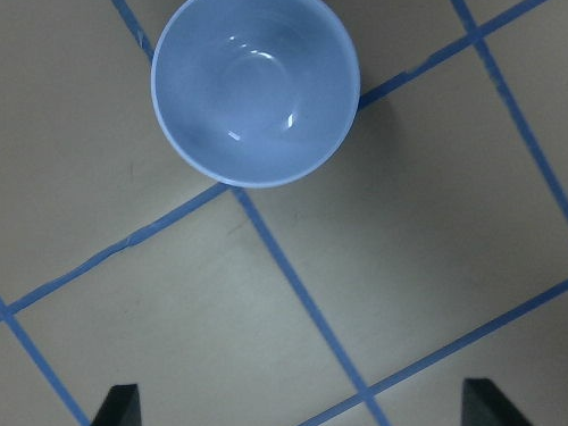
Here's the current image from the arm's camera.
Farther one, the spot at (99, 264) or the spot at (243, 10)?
the spot at (99, 264)
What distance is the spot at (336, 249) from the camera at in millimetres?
about 470 mm
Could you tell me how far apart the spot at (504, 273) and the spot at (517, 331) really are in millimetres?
about 57 mm
